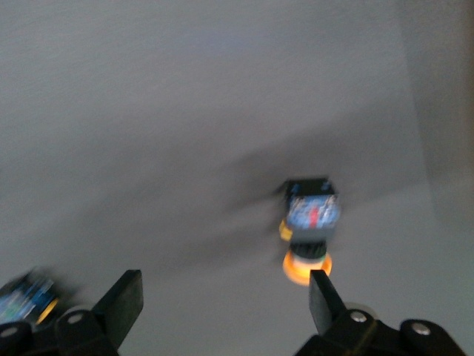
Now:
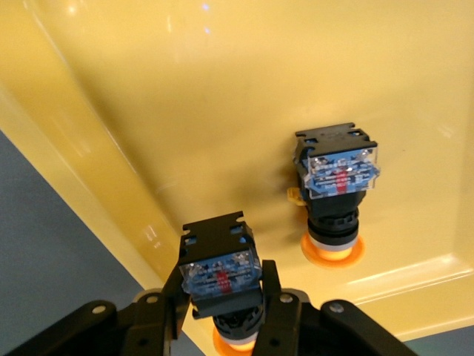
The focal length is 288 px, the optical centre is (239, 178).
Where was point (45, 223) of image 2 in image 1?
[409, 40]
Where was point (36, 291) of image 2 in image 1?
[350, 145]
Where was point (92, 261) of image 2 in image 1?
[426, 98]
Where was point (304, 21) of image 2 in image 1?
out of view
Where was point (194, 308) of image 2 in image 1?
moved
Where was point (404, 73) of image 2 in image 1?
out of view
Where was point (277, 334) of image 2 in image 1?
on the gripper
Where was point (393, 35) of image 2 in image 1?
out of view
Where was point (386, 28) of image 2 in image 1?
out of view
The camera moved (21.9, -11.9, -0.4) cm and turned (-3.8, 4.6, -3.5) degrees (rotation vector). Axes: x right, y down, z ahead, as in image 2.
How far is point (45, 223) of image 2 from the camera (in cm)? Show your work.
Match in image 1: (409, 40)
Lens distortion: small
Corrected for the turn = (409, 40) rotated by (3.8, -4.6, 3.5) degrees = (393, 33)
Shift in x = 393 − 45 = 348 px
Pixels from centre = 393 − 239 = 154 px
Depth = (focal length × move right − pixels from centre × move ahead) ÷ shift = (288 × 21.9 − 154 × (-0.4)) ÷ 348 = (6307.2 − (-61.6)) ÷ 348 = 6368.8 ÷ 348 = 18.3 cm
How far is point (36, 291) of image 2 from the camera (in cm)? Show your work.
Match in image 1: (350, 145)
Lens distortion: small
Corrected for the turn = (350, 145) rotated by (3.8, -4.6, 3.5) degrees = (327, 133)
Shift in x = 327 − 36 = 291 px
Pixels from centre = 327 − 239 = 88 px
Depth = (focal length × move right − pixels from centre × move ahead) ÷ shift = (288 × 21.9 − 88 × (-0.4)) ÷ 291 = (6307.2 − (-35.2)) ÷ 291 = 6342.4 ÷ 291 = 21.8 cm
